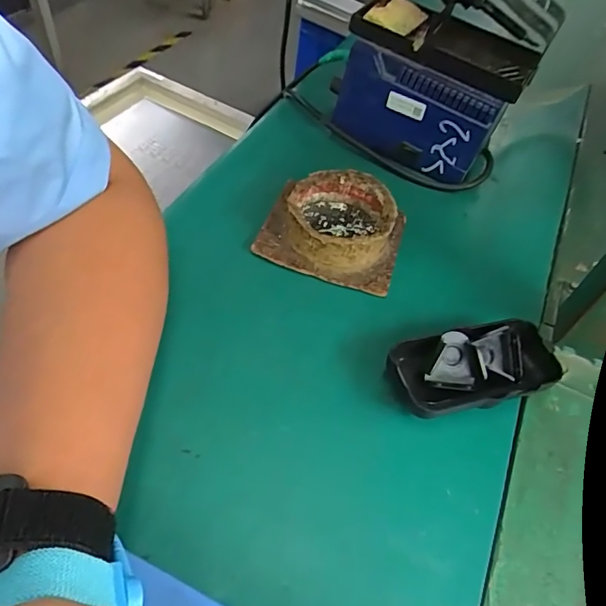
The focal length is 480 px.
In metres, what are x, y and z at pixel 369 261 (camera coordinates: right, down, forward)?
(0.052, -0.032, 0.376)

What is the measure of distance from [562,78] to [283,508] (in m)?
0.510

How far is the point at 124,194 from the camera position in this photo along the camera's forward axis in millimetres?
304

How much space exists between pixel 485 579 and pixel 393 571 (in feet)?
0.164

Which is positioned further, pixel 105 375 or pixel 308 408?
pixel 308 408

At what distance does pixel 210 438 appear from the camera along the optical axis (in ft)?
0.955

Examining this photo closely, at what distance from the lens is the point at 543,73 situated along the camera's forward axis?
1.635ft

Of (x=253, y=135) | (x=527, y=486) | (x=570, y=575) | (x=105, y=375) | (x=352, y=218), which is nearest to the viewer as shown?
(x=105, y=375)

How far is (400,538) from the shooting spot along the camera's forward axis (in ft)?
0.878

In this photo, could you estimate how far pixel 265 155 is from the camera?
0.468 meters

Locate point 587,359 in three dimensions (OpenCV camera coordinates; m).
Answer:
(0.206, 0.041, 0.349)

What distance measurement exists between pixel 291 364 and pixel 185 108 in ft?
2.386

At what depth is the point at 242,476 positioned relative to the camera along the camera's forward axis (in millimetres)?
281

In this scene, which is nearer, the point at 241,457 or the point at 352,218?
the point at 241,457

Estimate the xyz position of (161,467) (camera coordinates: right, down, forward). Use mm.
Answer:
(-81, 95, 278)

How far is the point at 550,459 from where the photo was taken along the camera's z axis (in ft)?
0.997

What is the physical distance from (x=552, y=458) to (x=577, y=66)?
0.405 m

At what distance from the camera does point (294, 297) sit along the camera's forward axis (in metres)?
0.363

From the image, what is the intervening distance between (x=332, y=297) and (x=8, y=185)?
8.50 inches

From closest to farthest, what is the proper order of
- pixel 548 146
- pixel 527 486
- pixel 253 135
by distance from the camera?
pixel 527 486 < pixel 253 135 < pixel 548 146

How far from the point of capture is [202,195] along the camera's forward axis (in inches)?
17.15

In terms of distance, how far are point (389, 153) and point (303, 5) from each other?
1.155 metres
